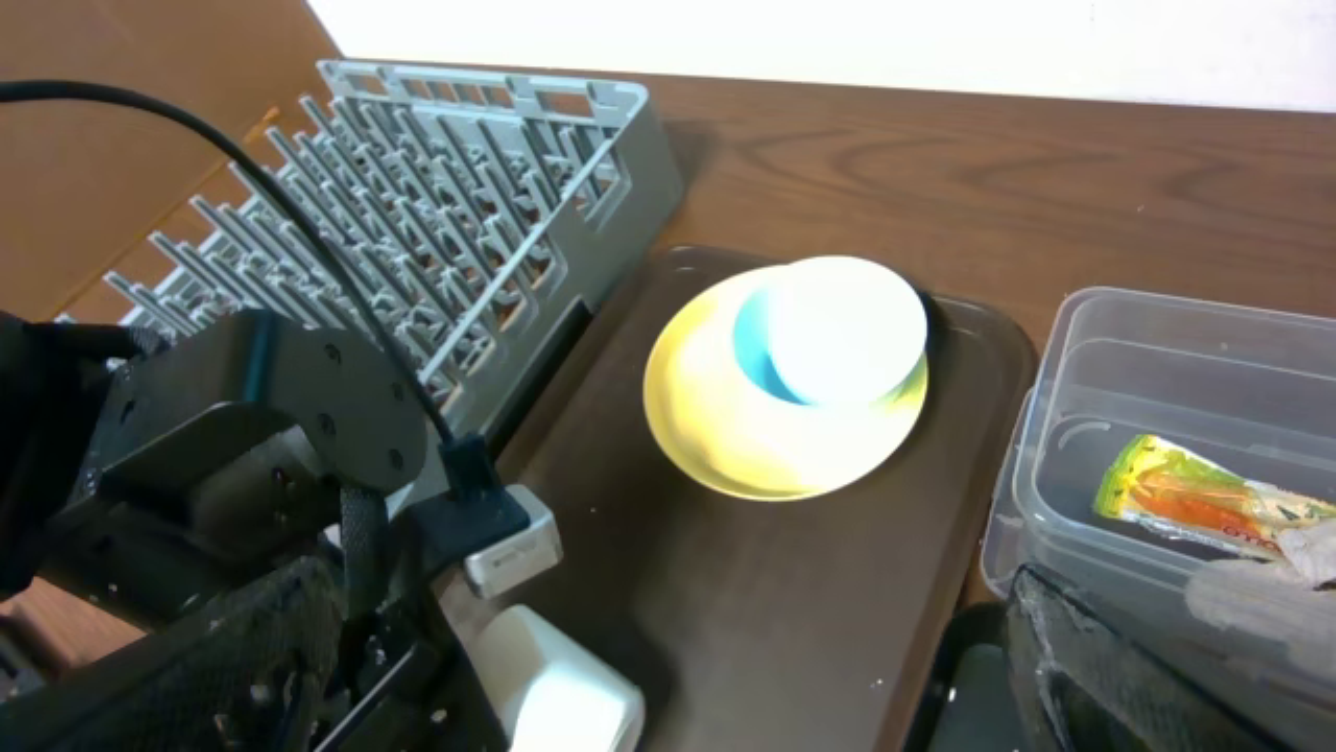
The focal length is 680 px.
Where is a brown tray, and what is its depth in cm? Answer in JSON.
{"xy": [758, 606], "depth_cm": 38.3}
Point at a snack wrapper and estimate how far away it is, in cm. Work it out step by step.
Pixel: (1172, 491)
Opposite edges: (1204, 542), (1228, 471)
Span in the image = √((1228 - 1204)² + (542 - 471)²) = 75 px
Real span ≈ 3.7 cm
Depth = focal length × real span / span in the image = 680 × 3.7 / 75 = 33.5 cm
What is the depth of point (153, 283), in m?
0.776
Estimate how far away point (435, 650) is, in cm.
25.6
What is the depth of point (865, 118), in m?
0.598
